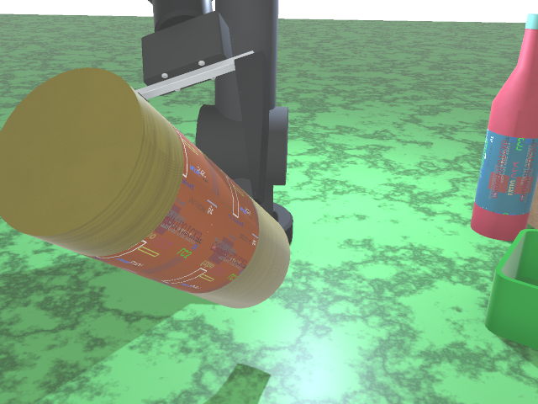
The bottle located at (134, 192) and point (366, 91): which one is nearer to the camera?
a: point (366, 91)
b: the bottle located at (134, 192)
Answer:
b
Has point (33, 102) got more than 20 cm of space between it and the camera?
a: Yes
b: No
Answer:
a
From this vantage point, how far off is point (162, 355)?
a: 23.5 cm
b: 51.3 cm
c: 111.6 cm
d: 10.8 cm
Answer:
b
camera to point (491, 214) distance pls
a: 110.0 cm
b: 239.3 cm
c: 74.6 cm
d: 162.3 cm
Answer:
c
